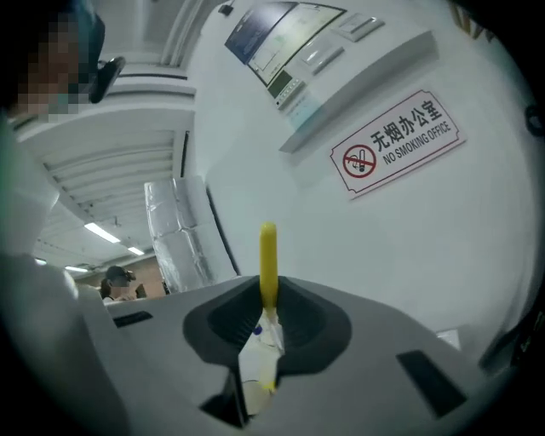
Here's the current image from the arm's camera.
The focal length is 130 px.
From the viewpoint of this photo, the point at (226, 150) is 55.7 centimetres away.
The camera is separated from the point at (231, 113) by 47.7 centimetres.
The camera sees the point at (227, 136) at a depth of 53.2 centimetres.
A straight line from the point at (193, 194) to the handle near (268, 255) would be 80.6 centimetres long.
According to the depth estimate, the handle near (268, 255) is 9.4 centimetres from the camera.
